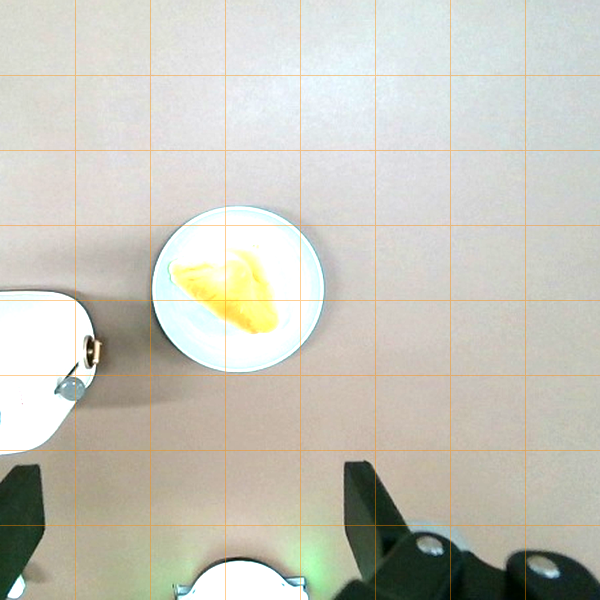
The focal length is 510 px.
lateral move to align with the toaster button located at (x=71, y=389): Left 6 inches
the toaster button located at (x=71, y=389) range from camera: 20 inches
